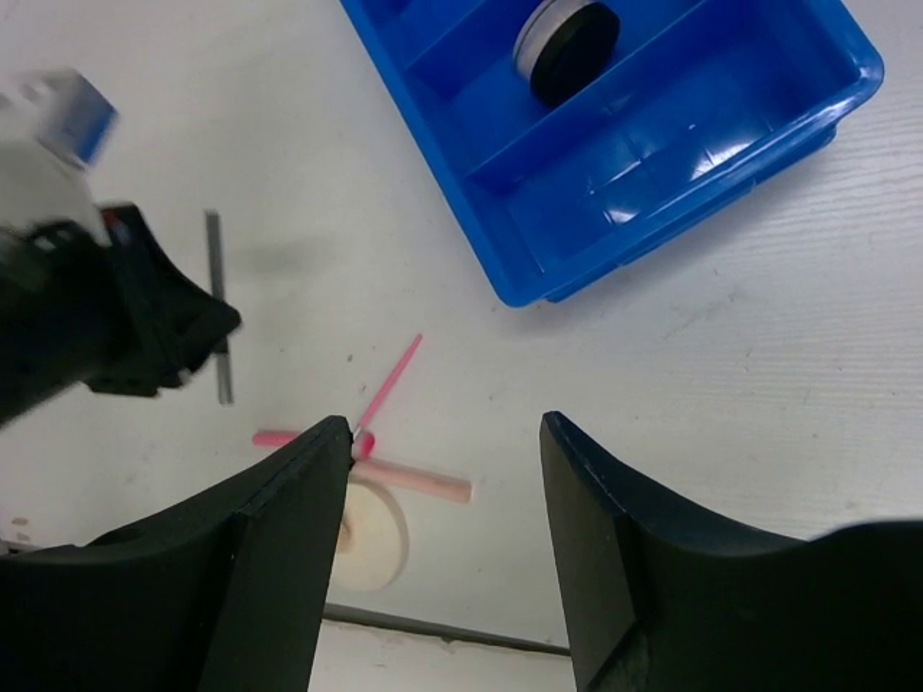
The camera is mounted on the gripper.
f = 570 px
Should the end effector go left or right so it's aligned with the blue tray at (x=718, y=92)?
I'm going with right.
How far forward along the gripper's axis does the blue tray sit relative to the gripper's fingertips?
Approx. 24.5 cm.
